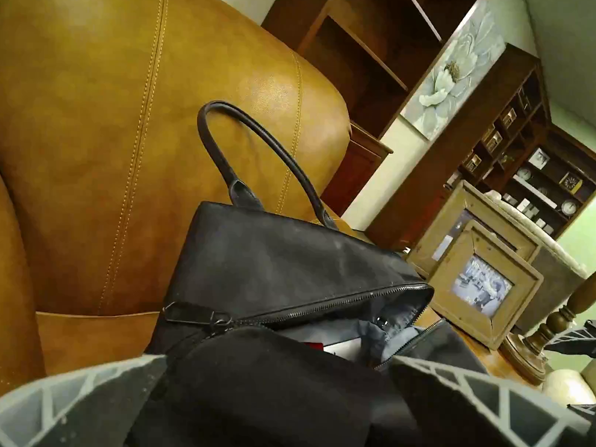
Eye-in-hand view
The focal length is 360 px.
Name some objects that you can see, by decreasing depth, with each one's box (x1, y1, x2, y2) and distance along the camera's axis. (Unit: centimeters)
- wooden picture frame: [481, 126, 503, 153], 325.9 cm
- wooden bookshelf: [366, 45, 549, 251], 321.0 cm
- white flower painting: [401, 1, 505, 140], 248.9 cm
- wooden picture frame: [406, 180, 541, 279], 111.3 cm
- wooden picture frame: [429, 220, 543, 350], 94.1 cm

